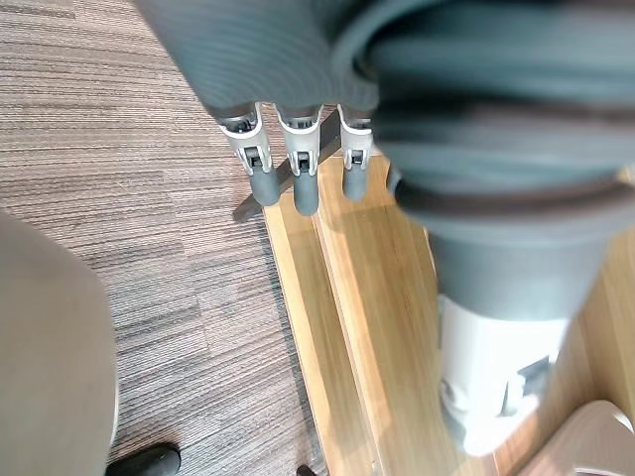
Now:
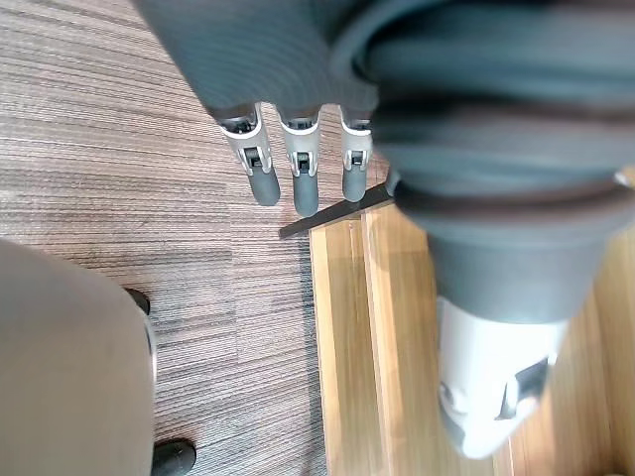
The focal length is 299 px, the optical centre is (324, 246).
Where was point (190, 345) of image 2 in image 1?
[153, 347]
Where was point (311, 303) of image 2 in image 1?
[279, 285]
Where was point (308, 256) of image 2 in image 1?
[267, 236]
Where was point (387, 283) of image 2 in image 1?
[340, 245]
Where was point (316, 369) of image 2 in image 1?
[295, 350]
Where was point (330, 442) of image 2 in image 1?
[321, 420]
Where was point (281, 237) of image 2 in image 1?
[236, 220]
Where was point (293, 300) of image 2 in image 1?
[261, 284]
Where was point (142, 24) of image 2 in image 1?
[38, 9]
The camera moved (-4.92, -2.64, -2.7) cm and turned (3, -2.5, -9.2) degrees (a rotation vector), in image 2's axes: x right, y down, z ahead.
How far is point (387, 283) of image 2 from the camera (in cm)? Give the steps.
In image 1: (340, 245)
Lens distortion: small
Corrected for the turn = (340, 245) rotated by (-3, 2.5, 9.2) degrees = (352, 264)
Disparity in x = 352 − 387 = -35 px
Pixels from centre = 352 − 324 = 28 px
Depth = (focal length × move right − pixels from centre × move ahead) ÷ disparity = (299 × (-4.92) − 28 × (-2.7)) ÷ (-35) = (-1471.08 − (-75.6)) ÷ (-35) = -1395.48 ÷ (-35) = 39.9 cm
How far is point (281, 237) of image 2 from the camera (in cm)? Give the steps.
In image 1: (236, 220)
Lens distortion: small
Corrected for the turn = (236, 220) rotated by (-3, 2.5, 9.2) degrees = (254, 223)
Disparity in x = 254 − 281 = -27 px
Pixels from centre = 254 − 324 = -70 px
Depth = (focal length × move right − pixels from centre × move ahead) ÷ disparity = (299 × (-4.92) − (-70) × (-2.7)) ÷ (-27) = (-1471.08 − 189) ÷ (-27) = -1660.08 ÷ (-27) = 61.5 cm
